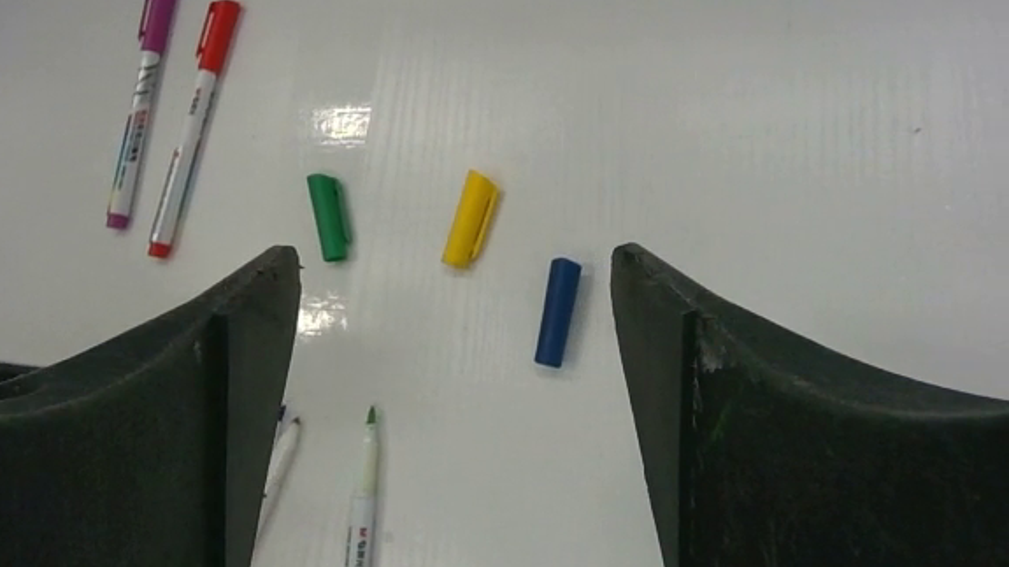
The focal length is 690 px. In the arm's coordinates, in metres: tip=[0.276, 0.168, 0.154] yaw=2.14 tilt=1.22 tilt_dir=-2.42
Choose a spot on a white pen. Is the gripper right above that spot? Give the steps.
White pen: pixel (364, 506)
Going straight down, the gripper lands at: (586, 321)
Error right in the picture ≈ -0.094 m
Error up in the picture ≈ -0.072 m
Picture right, in the arm's axes = (cos(yaw), sin(yaw)) = (cos(2.14), sin(2.14)) = (-0.539, 0.842)
Picture up, in the arm's axes = (-sin(yaw), cos(yaw)) = (-0.842, -0.539)
Move = error right × picture right + error up × picture up = -0.094 × (-0.539, 0.842) + (-0.072) × (-0.842, -0.539) = (0.111, -0.040) m
Goal = tip + move = (0.276, 0.168) + (0.111, -0.040) = (0.387, 0.128) m
Length of the move = √(0.111² + (-0.040)²) = 0.118 m
Lined up (within 0.02 m)? 0.118 ≥ 0.02, so no
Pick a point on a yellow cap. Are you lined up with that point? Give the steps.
Yellow cap: pixel (479, 193)
Going straight down, the gripper lands at: (586, 321)
Error right in the picture ≈ -0.040 m
Error up in the picture ≈ 0.054 m
Picture right, in the arm's axes = (cos(yaw), sin(yaw)) = (cos(2.14), sin(2.14)) = (-0.539, 0.842)
Picture up, in the arm's axes = (-sin(yaw), cos(yaw)) = (-0.842, -0.539)
Move = error right × picture right + error up × picture up = -0.040 × (-0.539, 0.842) + 0.054 × (-0.842, -0.539) = (-0.024, -0.063) m
Goal = tip + move = (0.276, 0.168) + (-0.024, -0.063) = (0.252, 0.105) m
Length of the move = √((-0.024)² + (-0.063)²) = 0.067 m
Lined up (within 0.02 m)? 0.067 ≥ 0.02, so no
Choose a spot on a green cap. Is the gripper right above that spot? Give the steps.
Green cap: pixel (325, 190)
Going straight down, the gripper lands at: (586, 321)
Error right in the picture ≈ -0.114 m
Error up in the picture ≈ 0.062 m
Picture right, in the arm's axes = (cos(yaw), sin(yaw)) = (cos(2.14), sin(2.14)) = (-0.539, 0.842)
Picture up, in the arm's axes = (-sin(yaw), cos(yaw)) = (-0.842, -0.539)
Move = error right × picture right + error up × picture up = -0.114 × (-0.539, 0.842) + 0.062 × (-0.842, -0.539) = (0.009, -0.129) m
Goal = tip + move = (0.276, 0.168) + (0.009, -0.129) = (0.285, 0.039) m
Length of the move = √(0.009² + (-0.129)²) = 0.129 m
Lined up (within 0.02 m)? 0.129 ≥ 0.02, so no
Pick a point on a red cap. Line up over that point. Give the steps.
Red cap: pixel (223, 14)
Going straight down, the gripper lands at: (586, 321)
Error right in the picture ≈ -0.182 m
Error up in the picture ≈ 0.166 m
Picture right, in the arm's axes = (cos(yaw), sin(yaw)) = (cos(2.14), sin(2.14)) = (-0.539, 0.842)
Picture up, in the arm's axes = (-sin(yaw), cos(yaw)) = (-0.842, -0.539)
Move = error right × picture right + error up × picture up = -0.182 × (-0.539, 0.842) + 0.166 × (-0.842, -0.539) = (-0.042, -0.243) m
Goal = tip + move = (0.276, 0.168) + (-0.042, -0.243) = (0.234, -0.075) m
Length of the move = √((-0.042)² + (-0.243)²) = 0.247 m
Lined up to begin with (within 0.02 m)? 0.247 ≥ 0.02, so no
